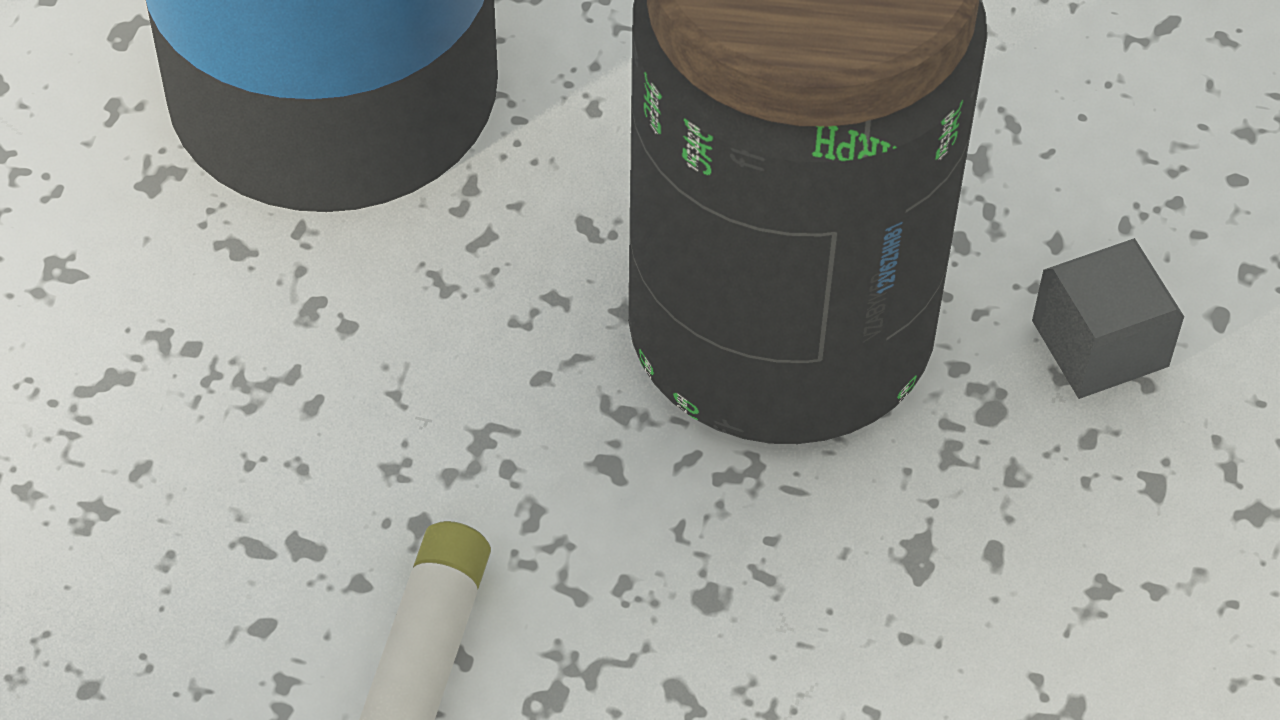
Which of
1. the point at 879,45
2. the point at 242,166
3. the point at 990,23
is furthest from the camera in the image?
the point at 990,23

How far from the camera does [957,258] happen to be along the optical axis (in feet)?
2.05

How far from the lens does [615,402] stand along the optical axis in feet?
1.98

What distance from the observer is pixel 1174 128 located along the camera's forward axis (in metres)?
0.65

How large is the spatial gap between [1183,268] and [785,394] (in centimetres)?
10.6

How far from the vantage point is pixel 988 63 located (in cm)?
65.5

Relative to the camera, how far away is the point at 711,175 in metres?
0.52

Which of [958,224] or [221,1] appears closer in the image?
[221,1]

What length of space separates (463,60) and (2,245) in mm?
110

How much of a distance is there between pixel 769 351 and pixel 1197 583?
102 mm

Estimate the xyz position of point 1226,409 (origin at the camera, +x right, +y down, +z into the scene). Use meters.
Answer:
(0.125, 0.011, 0.603)

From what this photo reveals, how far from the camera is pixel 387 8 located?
1.899ft

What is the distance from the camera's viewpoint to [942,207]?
544 mm

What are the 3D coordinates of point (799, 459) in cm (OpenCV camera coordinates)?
(3.3, 2.1, 59.5)

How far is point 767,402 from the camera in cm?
57.7

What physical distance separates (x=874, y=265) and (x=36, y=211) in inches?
7.84

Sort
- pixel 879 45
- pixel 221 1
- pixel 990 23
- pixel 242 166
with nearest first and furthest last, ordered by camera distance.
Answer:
pixel 879 45
pixel 221 1
pixel 242 166
pixel 990 23

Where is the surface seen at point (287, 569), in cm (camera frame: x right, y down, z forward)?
(-7.2, 4.3, 57.9)

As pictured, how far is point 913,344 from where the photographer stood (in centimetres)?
58.0

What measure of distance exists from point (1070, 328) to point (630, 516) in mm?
100

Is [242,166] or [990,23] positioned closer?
[242,166]

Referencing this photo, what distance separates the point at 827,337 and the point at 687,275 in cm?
3.0
